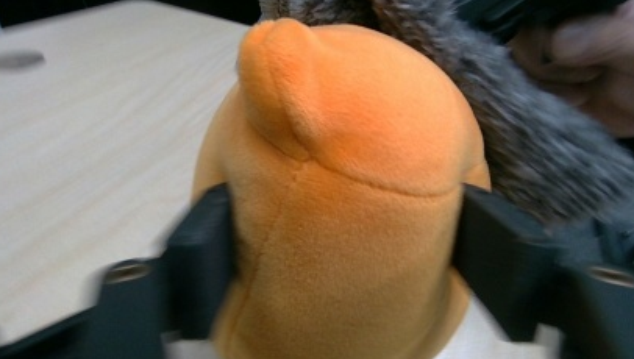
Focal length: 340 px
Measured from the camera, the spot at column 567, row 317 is 61 millimeters away.
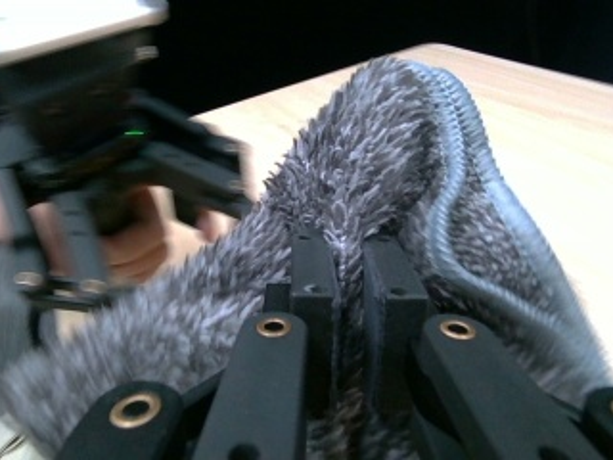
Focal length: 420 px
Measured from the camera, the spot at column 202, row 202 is 185 millimeters away.
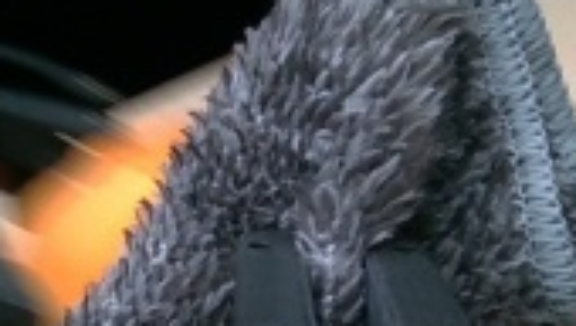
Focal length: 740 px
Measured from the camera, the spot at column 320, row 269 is 89 millimeters away.
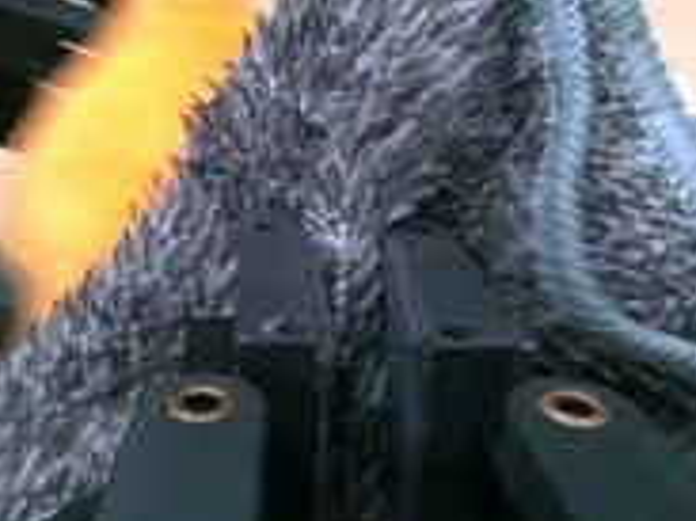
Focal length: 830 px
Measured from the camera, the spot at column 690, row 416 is 101 millimeters away.
